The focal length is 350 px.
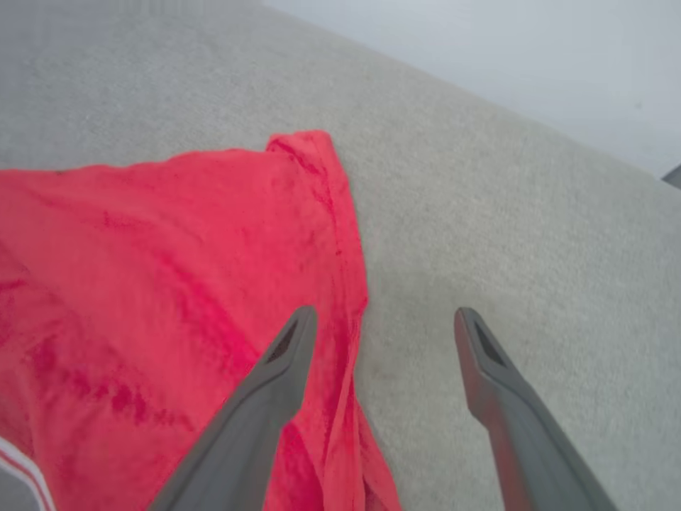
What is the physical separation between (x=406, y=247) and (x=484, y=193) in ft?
0.278

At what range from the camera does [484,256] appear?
257 millimetres

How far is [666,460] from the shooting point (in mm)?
213

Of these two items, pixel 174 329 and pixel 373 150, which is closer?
pixel 174 329

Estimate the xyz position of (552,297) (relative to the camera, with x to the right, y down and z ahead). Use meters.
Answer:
(0.160, 0.032, 0.248)

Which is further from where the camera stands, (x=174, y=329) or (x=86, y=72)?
(x=86, y=72)

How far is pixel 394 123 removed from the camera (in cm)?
30.1

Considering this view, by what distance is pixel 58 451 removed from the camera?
0.219 m

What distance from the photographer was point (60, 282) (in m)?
0.241

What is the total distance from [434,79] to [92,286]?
326 millimetres

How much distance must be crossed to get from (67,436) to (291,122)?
10.24 inches

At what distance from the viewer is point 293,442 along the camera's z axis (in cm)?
21.8

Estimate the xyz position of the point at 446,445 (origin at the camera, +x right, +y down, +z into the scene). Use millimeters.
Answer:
(68, 122, 218)

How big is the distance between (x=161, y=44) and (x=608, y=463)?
48.7 cm

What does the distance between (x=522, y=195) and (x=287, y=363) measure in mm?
265

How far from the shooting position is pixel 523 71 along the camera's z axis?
40.7cm

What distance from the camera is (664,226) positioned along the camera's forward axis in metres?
0.280

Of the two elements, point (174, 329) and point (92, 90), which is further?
point (92, 90)

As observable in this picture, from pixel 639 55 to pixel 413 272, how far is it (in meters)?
0.357

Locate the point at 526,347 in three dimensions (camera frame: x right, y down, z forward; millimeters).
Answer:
(131, 65, 235)

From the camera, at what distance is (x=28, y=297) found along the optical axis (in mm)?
244
